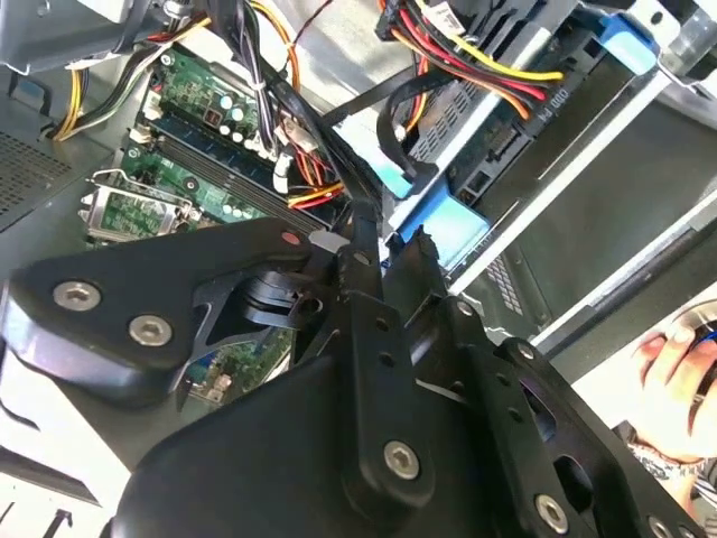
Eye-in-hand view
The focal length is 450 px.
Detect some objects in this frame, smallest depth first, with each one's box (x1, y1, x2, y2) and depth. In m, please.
1. blue plastic latch: [598, 15, 659, 76], 0.129 m
2. red and yellow cable: [400, 10, 546, 101], 0.153 m
3. blue plastic latch: [399, 179, 490, 270], 0.174 m
4. red and yellow cable: [406, 57, 428, 132], 0.227 m
5. red and yellow cable: [288, 183, 343, 208], 0.254 m
6. red and yellow cable: [296, 152, 316, 186], 0.260 m
7. green motherboard: [151, 48, 259, 143], 0.285 m
8. green motherboard: [100, 143, 266, 239], 0.324 m
9. green motherboard: [187, 328, 292, 404], 0.425 m

